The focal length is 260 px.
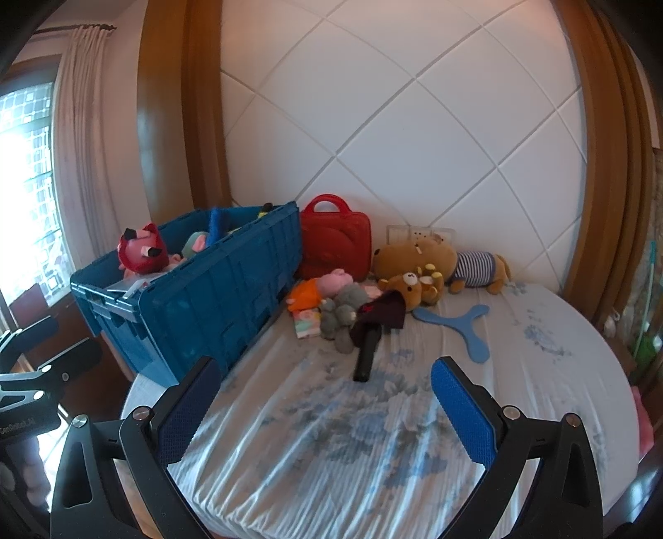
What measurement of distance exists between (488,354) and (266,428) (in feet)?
1.746

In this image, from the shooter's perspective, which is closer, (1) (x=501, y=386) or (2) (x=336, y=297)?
(1) (x=501, y=386)

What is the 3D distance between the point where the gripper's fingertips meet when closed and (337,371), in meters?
0.441

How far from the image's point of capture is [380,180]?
2.720ft

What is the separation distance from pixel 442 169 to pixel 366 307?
0.550 metres

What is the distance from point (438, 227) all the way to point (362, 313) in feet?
1.576

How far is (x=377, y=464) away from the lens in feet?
1.119

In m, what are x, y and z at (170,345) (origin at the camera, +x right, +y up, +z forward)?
(-0.233, -0.093, 0.323)

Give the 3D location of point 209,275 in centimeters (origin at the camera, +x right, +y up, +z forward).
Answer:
(-19.5, 1.4, 39.7)

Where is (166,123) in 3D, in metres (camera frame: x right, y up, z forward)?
(-0.624, 0.624, 0.706)

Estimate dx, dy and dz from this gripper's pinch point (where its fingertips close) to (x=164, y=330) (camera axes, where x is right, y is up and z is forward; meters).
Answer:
(-0.234, -0.030, 0.181)

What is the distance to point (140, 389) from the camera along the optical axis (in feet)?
1.562

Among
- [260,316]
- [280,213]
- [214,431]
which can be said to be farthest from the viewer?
[280,213]

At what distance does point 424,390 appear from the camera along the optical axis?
1.543 feet

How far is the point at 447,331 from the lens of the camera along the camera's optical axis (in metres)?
0.622

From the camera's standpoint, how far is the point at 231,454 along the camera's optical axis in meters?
0.360

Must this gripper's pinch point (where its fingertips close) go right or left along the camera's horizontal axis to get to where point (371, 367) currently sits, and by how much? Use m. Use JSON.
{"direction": "right", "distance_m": 0.099}

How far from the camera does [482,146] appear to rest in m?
0.669

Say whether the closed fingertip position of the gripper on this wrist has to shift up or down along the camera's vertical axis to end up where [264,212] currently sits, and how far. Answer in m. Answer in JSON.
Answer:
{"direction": "up", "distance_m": 0.253}

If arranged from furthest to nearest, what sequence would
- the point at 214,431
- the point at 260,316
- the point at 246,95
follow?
1. the point at 246,95
2. the point at 260,316
3. the point at 214,431

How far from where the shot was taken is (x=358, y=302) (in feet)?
2.104

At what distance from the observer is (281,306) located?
2.544ft

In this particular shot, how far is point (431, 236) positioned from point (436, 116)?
1.387 ft

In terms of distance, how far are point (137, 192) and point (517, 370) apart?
5.941 feet

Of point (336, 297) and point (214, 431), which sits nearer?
point (214, 431)

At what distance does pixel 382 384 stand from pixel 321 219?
0.539 m

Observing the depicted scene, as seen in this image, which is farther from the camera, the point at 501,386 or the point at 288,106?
the point at 288,106
